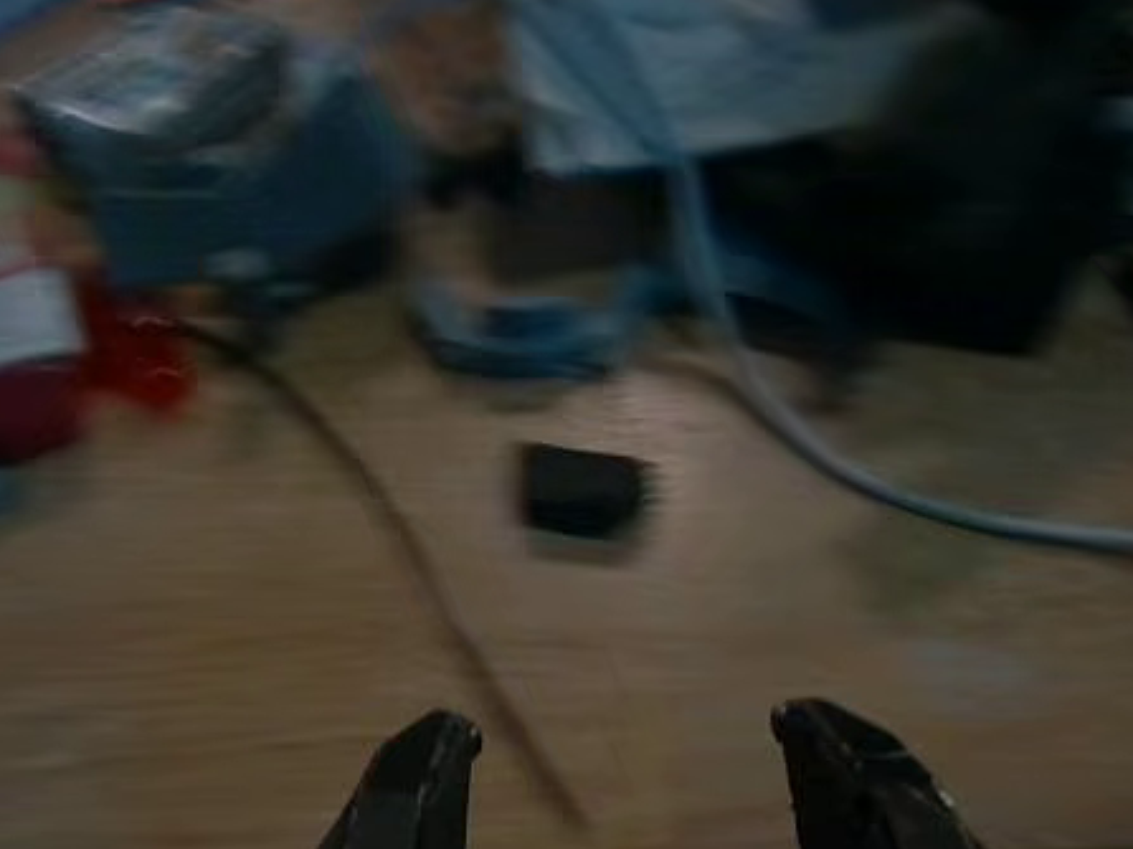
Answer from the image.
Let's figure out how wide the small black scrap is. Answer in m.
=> around 0.020 m
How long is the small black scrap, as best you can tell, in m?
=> around 0.031 m
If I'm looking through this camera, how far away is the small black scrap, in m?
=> around 0.237 m
